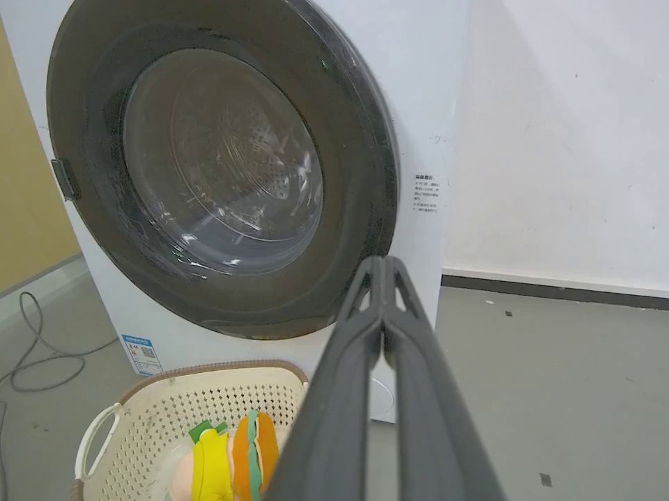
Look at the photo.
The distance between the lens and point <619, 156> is 737 mm.
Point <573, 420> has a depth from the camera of 616 mm.
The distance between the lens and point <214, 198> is 559 mm.
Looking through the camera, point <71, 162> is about 507 mm away.
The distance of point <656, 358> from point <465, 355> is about 468 mm.
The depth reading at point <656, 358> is 723 mm.
